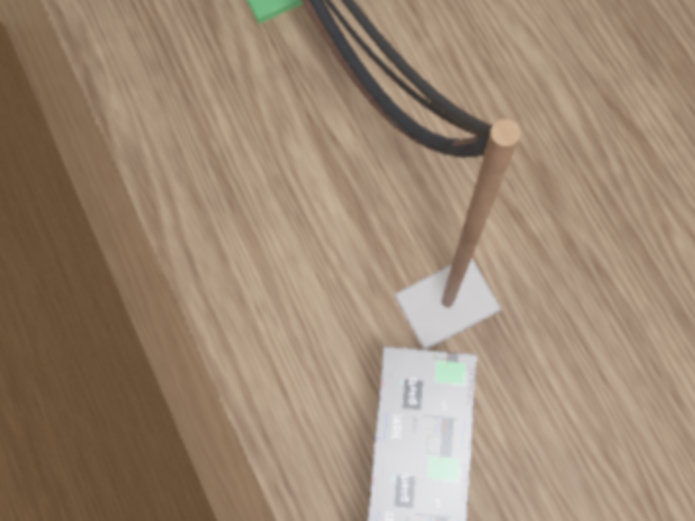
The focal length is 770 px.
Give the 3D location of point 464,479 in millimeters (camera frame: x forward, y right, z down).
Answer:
(494, 75, 140)

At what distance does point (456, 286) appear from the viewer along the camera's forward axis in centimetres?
62.7

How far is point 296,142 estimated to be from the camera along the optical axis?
787 millimetres

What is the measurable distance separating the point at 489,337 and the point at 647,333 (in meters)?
0.149

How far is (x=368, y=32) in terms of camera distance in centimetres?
47.9

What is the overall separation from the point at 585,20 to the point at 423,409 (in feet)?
1.644

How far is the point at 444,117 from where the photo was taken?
412 millimetres

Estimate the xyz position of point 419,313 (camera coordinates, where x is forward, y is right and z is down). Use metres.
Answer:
(0.723, 0.068, 0.050)

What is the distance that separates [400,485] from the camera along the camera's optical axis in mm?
496

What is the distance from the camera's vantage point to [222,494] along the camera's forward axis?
1.608m

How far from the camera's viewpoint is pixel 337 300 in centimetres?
74.6

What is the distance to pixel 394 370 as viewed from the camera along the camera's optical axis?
0.513 meters

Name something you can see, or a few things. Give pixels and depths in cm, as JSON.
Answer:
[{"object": "box", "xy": [419, 488], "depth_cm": 49.4}]
